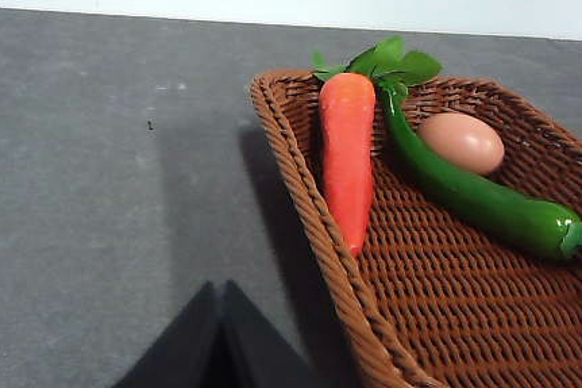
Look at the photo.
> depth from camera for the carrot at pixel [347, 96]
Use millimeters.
about 395 millimeters
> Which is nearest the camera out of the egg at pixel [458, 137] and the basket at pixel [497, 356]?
the basket
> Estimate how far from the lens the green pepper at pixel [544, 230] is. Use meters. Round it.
about 0.34 meters
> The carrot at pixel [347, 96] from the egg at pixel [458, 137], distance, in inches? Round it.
about 3 inches
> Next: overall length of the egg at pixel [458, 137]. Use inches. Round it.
about 2 inches
